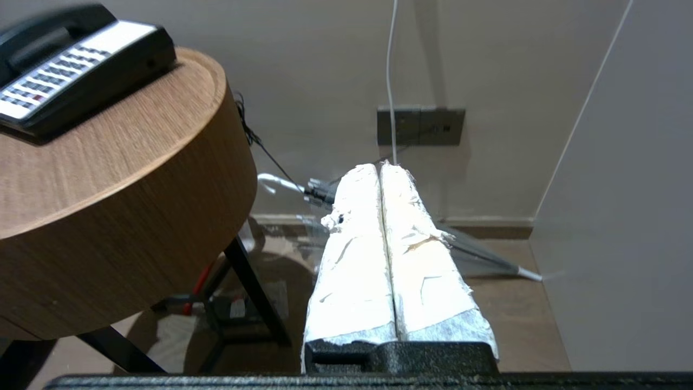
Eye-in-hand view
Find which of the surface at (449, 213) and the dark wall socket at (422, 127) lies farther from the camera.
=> The surface at (449, 213).
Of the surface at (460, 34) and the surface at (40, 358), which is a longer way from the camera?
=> The surface at (40, 358).
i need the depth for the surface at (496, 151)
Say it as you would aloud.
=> Seventy-four centimetres.
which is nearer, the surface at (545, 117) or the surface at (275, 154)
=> The surface at (545, 117).
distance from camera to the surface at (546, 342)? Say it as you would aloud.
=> Seventy-four centimetres.
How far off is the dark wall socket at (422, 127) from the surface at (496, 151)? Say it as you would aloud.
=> Eighteen centimetres.
